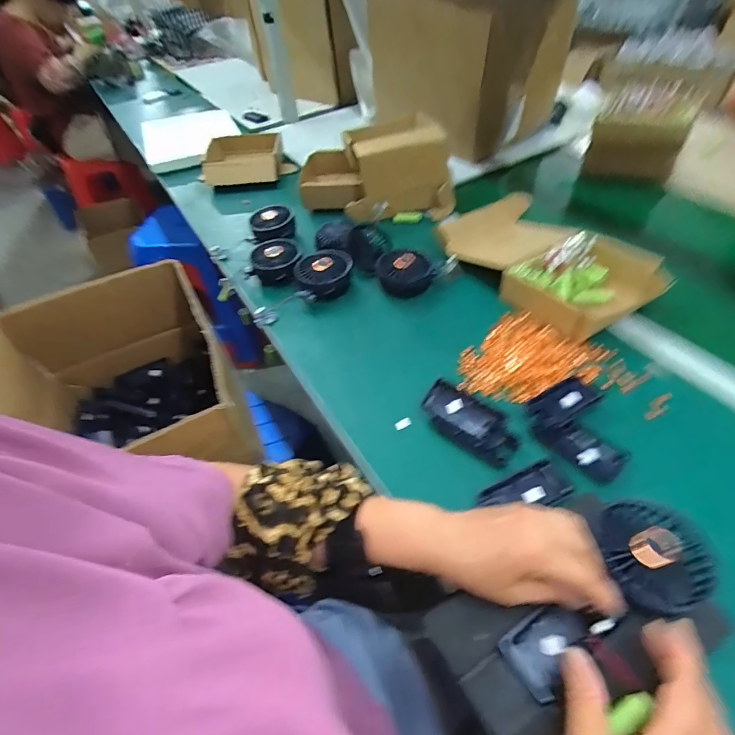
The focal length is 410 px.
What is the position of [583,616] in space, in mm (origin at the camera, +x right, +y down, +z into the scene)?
(168, 193, 315)

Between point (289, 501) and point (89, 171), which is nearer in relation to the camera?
point (289, 501)

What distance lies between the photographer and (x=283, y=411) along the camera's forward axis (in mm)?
801

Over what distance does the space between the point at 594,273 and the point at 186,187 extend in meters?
0.91

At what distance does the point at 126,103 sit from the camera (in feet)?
4.81

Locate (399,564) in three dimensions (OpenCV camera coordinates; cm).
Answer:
(2.6, 16.1, 33.0)

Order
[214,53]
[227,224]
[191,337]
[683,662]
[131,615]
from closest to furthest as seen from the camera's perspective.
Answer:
[131,615]
[683,662]
[191,337]
[227,224]
[214,53]

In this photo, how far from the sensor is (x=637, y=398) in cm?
47.7

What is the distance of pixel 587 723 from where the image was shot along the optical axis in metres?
0.25

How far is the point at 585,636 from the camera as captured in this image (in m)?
0.31

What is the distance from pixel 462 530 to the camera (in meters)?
0.32

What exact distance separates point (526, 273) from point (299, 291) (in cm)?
33.3

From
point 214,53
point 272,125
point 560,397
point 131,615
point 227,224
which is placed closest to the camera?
point 131,615

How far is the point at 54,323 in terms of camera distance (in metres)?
0.62

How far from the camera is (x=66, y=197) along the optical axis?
199.0 cm

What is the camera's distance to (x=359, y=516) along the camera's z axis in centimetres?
33.9

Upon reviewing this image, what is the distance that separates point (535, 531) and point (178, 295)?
62.6 cm

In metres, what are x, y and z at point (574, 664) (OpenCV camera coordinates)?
(0.137, 0.197, 0.269)

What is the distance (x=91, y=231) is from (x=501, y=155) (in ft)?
6.47

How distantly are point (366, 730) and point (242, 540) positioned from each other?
0.527ft

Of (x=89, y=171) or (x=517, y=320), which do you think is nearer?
(x=517, y=320)

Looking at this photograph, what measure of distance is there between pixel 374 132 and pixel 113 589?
83.4 centimetres

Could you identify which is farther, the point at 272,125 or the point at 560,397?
the point at 272,125
